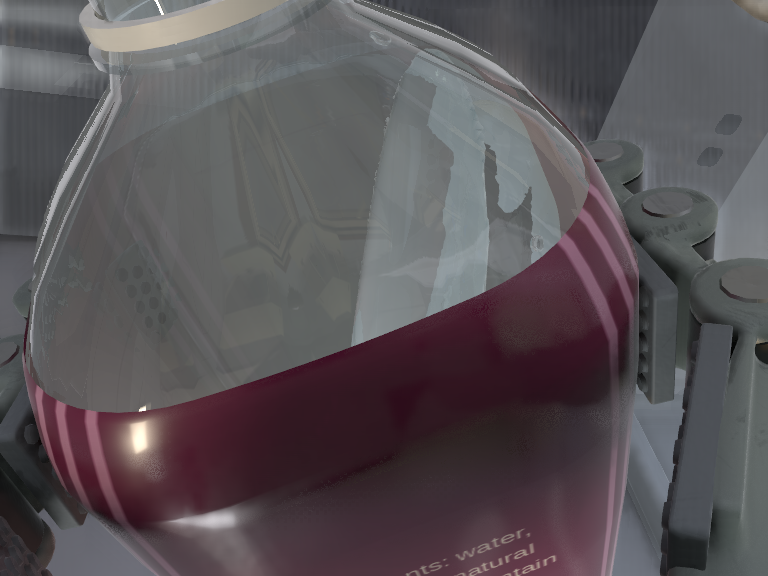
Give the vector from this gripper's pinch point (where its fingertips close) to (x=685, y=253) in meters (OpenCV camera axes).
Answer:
(0.056, 0.007, -0.051)

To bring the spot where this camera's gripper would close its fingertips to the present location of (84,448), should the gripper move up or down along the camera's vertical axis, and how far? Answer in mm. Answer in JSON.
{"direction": "down", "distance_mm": 31}

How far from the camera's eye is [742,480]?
65 millimetres

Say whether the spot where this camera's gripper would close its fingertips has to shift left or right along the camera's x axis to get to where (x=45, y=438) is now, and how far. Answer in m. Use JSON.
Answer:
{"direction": "left", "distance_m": 0.031}

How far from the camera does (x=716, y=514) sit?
0.063 m

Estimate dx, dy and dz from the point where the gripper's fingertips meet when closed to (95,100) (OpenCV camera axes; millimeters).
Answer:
(-102, -61, 108)

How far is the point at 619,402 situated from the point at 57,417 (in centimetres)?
7.2

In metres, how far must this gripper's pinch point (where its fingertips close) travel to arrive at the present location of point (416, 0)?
0.139

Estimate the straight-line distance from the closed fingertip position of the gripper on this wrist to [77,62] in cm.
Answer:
15.9

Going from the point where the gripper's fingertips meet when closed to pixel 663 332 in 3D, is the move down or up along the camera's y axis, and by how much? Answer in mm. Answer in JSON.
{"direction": "down", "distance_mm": 19}

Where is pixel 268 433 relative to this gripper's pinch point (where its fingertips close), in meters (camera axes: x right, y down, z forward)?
(-0.002, 0.029, -0.076)

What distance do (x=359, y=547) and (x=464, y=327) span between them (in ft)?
0.119

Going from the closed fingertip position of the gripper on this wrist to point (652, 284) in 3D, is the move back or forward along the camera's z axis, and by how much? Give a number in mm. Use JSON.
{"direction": "back", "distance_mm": 57}

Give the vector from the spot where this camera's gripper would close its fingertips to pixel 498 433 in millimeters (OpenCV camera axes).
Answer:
(25, 30, -69)

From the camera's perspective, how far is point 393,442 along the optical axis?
0.077 metres

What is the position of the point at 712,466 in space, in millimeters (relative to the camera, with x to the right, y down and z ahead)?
(33, 18, 66)

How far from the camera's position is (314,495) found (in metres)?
0.079

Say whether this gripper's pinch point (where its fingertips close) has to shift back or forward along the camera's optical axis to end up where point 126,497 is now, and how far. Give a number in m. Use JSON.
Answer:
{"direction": "back", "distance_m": 0.073}

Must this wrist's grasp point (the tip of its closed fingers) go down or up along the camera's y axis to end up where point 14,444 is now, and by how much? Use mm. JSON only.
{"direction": "down", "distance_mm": 35}

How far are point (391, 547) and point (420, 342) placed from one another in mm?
35
